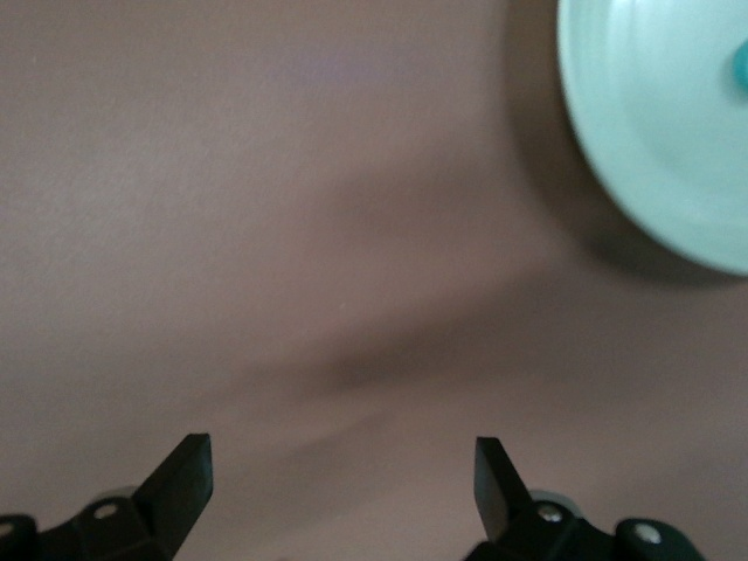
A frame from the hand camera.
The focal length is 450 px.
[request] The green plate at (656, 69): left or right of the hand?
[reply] right
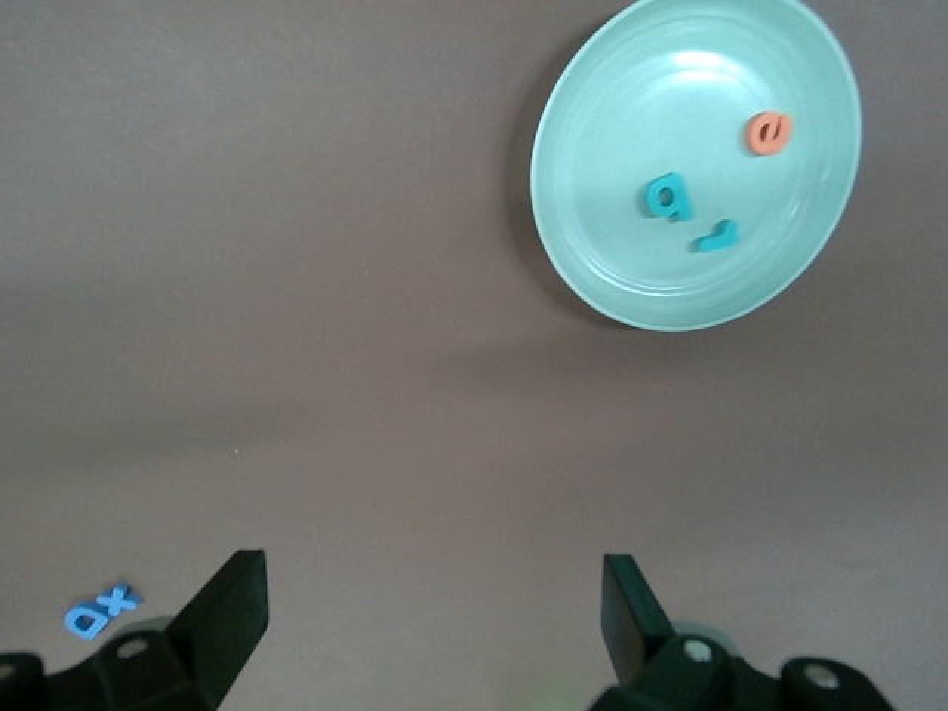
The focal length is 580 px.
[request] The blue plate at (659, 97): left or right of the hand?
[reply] right
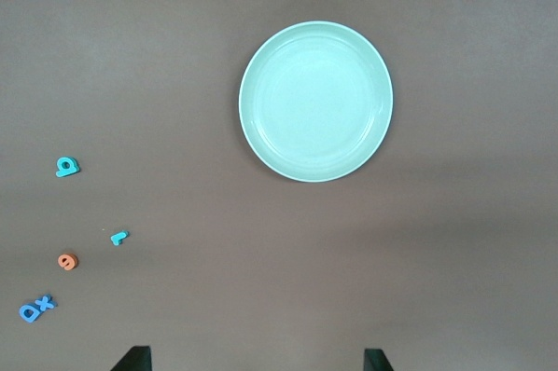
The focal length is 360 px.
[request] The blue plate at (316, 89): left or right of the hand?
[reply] right
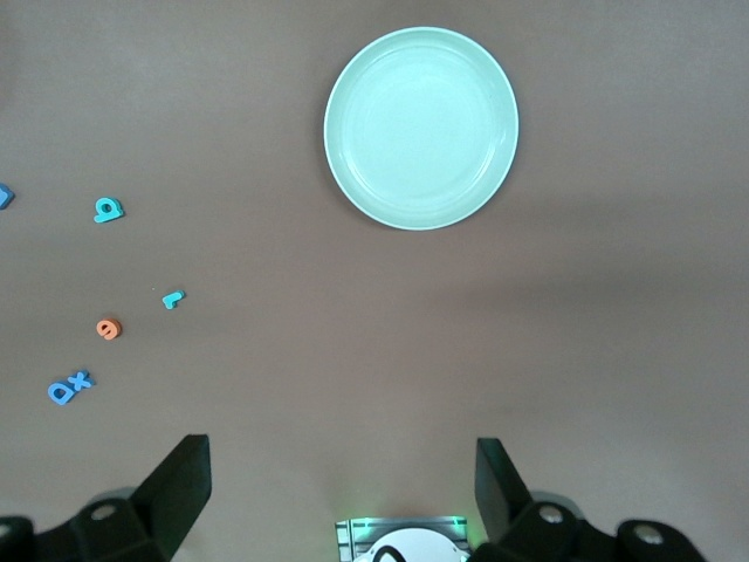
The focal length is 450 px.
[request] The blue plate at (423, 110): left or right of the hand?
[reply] right
